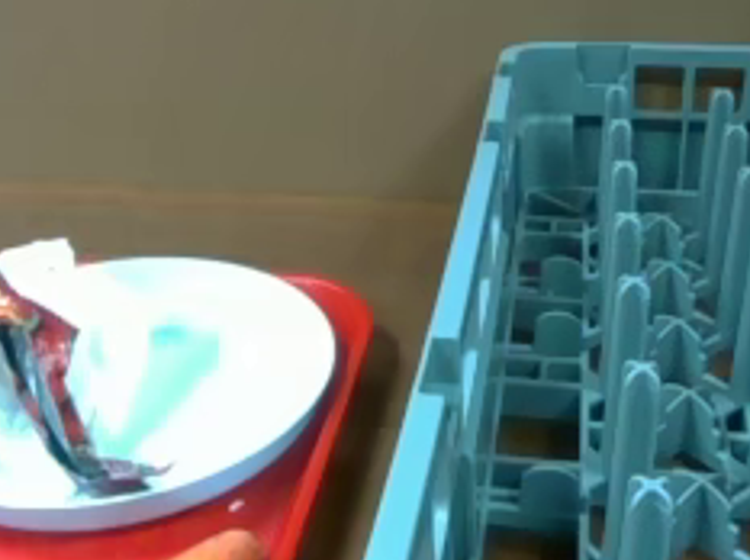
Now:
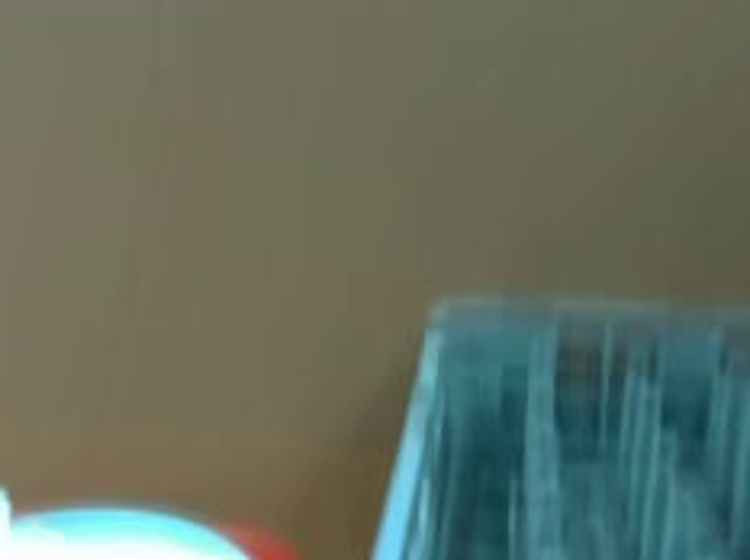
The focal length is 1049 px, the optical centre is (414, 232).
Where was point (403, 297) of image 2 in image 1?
[470, 37]
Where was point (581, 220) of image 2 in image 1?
out of view
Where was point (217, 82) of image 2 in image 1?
out of view
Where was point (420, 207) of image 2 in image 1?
out of view
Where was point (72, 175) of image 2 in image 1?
out of view
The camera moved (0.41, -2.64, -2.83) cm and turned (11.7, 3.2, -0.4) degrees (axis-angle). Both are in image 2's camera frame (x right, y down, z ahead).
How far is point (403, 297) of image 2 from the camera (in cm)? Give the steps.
Match in image 1: (470, 37)
Lens distortion: small
With the camera's turn undone = (470, 37) rotated by (-11.7, -3.2, 0.4) degrees = (411, 254)
Parallax in y = 254 - 297 = -43 px
Pixels from centre = 254 - 232 = 22 px
Depth = (focal length * move down - pixels from centre * move ahead) / parallax = (1049 * (-2.64) - 22 * (-2.83)) / (-43) = (-2769.36 - (-62.26)) / (-43) = -2707.1 / (-43) = 63.0 cm
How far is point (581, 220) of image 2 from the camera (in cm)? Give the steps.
Match in image 1: out of view, so can't triangulate
Depth ~ 60.1 cm
